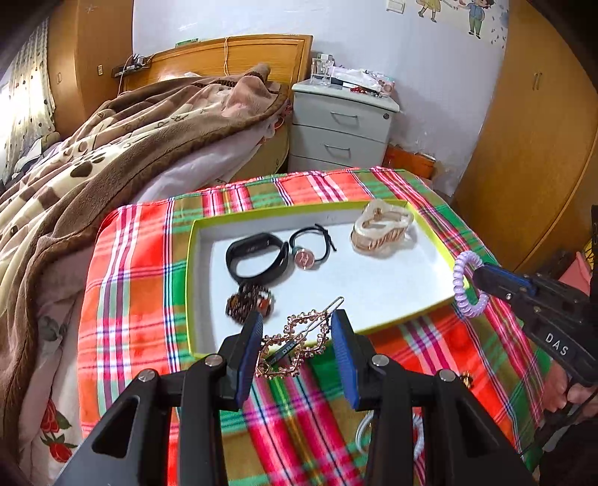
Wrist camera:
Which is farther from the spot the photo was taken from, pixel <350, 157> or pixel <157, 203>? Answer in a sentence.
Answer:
Between pixel <157, 203> and pixel <350, 157>, the one that lies farther from the camera is pixel <350, 157>.
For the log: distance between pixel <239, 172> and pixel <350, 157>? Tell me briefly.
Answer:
The 3D distance between pixel <239, 172> and pixel <350, 157> comes to 46.9 cm.
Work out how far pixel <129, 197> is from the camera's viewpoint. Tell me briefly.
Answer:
Pixel <129, 197> lies at roughly 34.1 cm from the camera.
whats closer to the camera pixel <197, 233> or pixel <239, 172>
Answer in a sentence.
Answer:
Weighing pixel <197, 233> against pixel <239, 172> for camera distance, the nearer is pixel <197, 233>.
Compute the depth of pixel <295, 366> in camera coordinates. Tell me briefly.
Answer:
Judging by eye, pixel <295, 366> is 11.3 cm from the camera.
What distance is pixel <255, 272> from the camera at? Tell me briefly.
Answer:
The photo places pixel <255, 272> at a depth of 23.0 cm.
